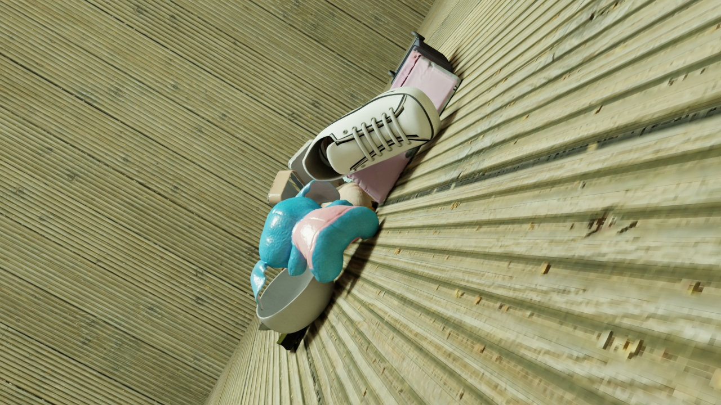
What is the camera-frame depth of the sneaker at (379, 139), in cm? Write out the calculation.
Opposite edges: (302, 162), (435, 107)
True size across the line of sight ~ 20.9 cm
Apparent size = sqrt((435 - 302)**2 + (162 - 107)**2) = 144 px
Focal length ~ 520 px
Depth = focal length * true size / apparent size = 520 * 20.9 / 144 = 75.5 cm
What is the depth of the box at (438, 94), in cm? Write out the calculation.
Opposite edges: (437, 65), (361, 188)
True size across the line of sight ~ 23.7 cm
Apparent size = sqrt((437 - 361)**2 + (188 - 65)**2) = 145 px
Depth = focal length * true size / apparent size = 520 * 23.7 / 145 = 85.0 cm
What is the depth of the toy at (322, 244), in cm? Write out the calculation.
Opposite edges: (350, 202), (257, 307)
True size across the line of sight ~ 20.8 cm
Apparent size = sqrt((350 - 257)**2 + (307 - 202)**2) = 140 px
Depth = focal length * true size / apparent size = 520 * 20.8 / 140 = 77.3 cm
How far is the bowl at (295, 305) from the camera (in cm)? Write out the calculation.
Opposite edges: (258, 299), (330, 299)
True size across the line of sight ~ 11.3 cm
Apparent size = 330 - 258 = 72 px
Depth = focal length * true size / apparent size = 520 * 11.3 / 72 = 81.6 cm
